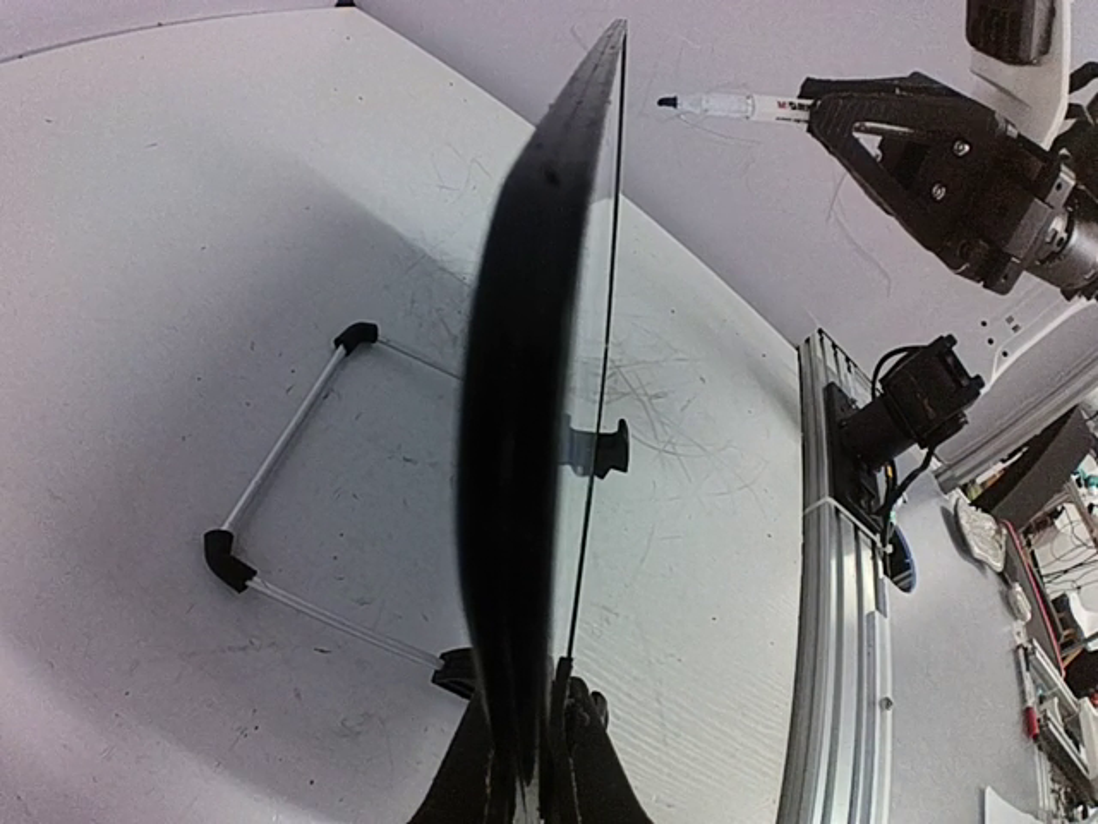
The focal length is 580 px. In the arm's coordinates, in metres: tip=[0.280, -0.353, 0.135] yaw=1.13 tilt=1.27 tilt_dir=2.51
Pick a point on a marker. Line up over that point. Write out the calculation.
Marker: pixel (745, 107)
Spot straight below the gripper: (345, 766)
Offset right in the picture: about 0.043 m
Offset up in the picture: about 0.178 m
Picture right, in the arm's axes = (cos(yaw), sin(yaw)) = (cos(1.13), sin(1.13)) = (0.427, 0.904)
Picture up, in the arm's axes = (-sin(yaw), cos(yaw)) = (-0.904, 0.427)
Move = offset right * picture right + offset up * picture up = 0.043 * (0.427, 0.904) + 0.178 * (-0.904, 0.427) = (-0.143, 0.115) m
New position = tip + move = (0.280, -0.353) + (-0.143, 0.115) = (0.137, -0.238) m
Length of the move = sqrt((-0.143)^2 + 0.115^2) = 0.184 m
Already lined up (within 0.02 m)? 0.184 >= 0.02, so no
